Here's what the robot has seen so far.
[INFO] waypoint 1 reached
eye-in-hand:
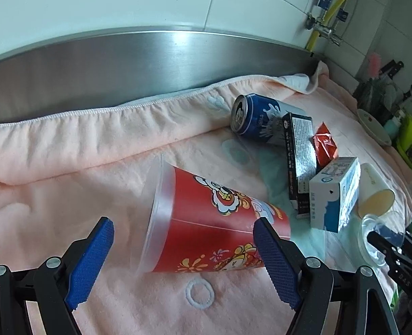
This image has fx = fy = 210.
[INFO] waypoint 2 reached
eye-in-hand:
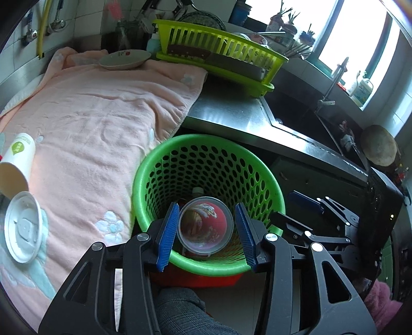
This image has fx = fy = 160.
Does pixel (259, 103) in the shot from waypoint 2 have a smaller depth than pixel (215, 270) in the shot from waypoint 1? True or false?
false

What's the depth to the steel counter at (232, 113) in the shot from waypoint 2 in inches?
approximately 14.4 inches

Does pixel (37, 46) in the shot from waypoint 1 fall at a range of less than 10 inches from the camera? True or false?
true

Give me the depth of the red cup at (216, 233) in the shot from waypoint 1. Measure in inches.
approximately 4.7 inches

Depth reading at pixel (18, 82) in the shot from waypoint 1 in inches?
approximately 5.5 inches

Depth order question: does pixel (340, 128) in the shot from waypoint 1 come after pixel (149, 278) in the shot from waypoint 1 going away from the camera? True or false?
true

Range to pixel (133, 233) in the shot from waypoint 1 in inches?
approximately 6.5 inches

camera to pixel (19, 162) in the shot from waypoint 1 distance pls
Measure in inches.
approximately 5.3 inches

